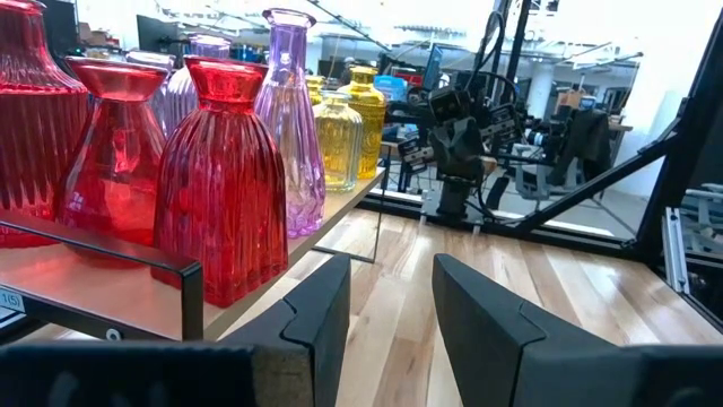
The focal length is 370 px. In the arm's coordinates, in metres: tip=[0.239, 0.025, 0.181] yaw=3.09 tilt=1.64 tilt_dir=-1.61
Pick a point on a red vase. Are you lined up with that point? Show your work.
Red vase: pixel (219, 207)
Going straight down, the gripper lands: below the image
Offset right in the image ~ -0.076 m
Offset up in the image ~ 0.060 m
Image right, in the arm's axes = (cos(yaw), sin(yaw)) = (cos(3.09), sin(3.09)) = (-0.999, 0.052)
Image up, in the arm's axes = (-sin(yaw), cos(yaw)) = (-0.052, -0.999)
Move = offset right * image right + offset up * image up = -0.076 * (-0.999, 0.052) + 0.060 * (-0.052, -0.999) = (0.073, -0.064) m
Goal = tip + move = (0.239, 0.025) + (0.073, -0.064) = (0.312, -0.039) m
Length of the move = sqrt(0.073**2 + (-0.064)**2) = 0.097 m
Lined up (within 0.02 m)? 0.097 >= 0.02, so no
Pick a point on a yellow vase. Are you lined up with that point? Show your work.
Yellow vase: pixel (367, 102)
Going straight down, the gripper lands: below the image
Offset right in the image ~ -0.013 m
Offset up in the image ~ 0.320 m
Image right, in the arm's axes = (cos(yaw), sin(yaw)) = (cos(3.09), sin(3.09)) = (-0.999, 0.052)
Image up, in the arm's axes = (-sin(yaw), cos(yaw)) = (-0.052, -0.999)
Move = offset right * image right + offset up * image up = -0.013 * (-0.999, 0.052) + 0.320 * (-0.052, -0.999) = (-0.004, -0.320) m
Goal = tip + move = (0.239, 0.025) + (-0.004, -0.320) = (0.235, -0.295) m
Length of the move = sqrt((-0.004)**2 + (-0.320)**2) = 0.320 m
Lined up (within 0.02 m)? 0.320 >= 0.02, so no
